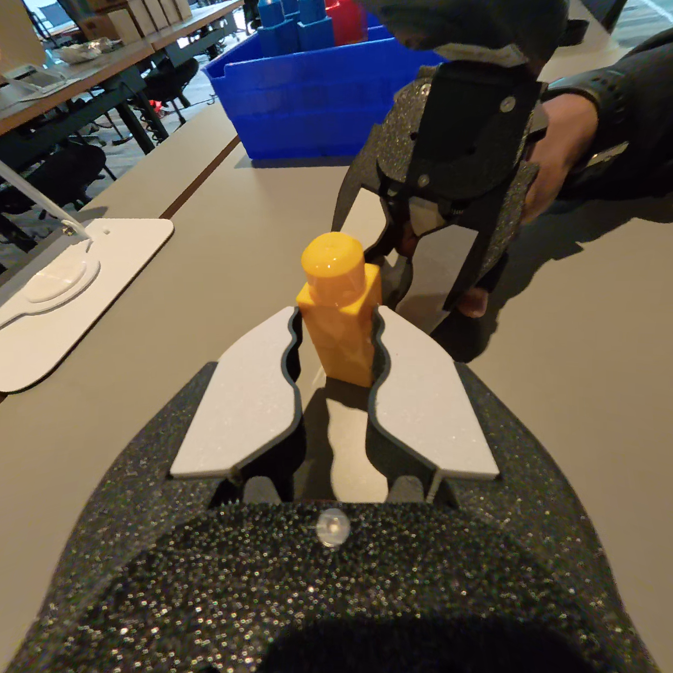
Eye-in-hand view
- lens-to-point <177, 76> distance: 2069 mm
- lens-to-point <296, 147> distance: 370 mm
- lens-to-point <491, 284> distance: 171 mm
